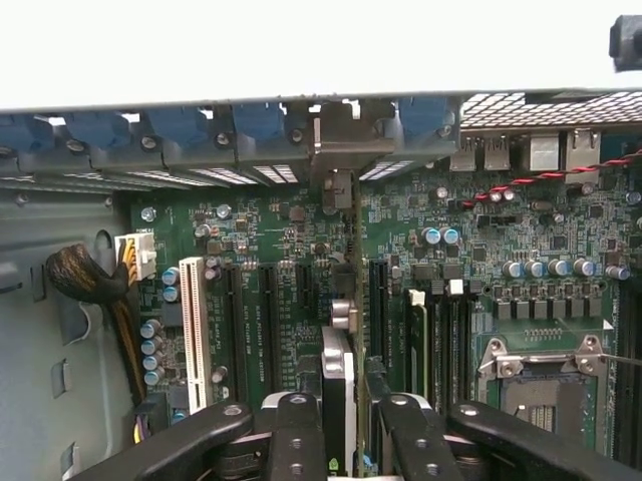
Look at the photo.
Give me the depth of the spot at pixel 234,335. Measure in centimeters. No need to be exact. 22 centimeters
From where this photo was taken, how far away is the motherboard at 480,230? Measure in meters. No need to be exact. 0.22 meters
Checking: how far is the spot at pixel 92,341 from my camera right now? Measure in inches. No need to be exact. 7 inches
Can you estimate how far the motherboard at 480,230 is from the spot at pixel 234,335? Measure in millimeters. 150 millimeters
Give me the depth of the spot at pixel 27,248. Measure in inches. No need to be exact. 6 inches
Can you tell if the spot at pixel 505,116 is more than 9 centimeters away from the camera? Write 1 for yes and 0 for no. 1
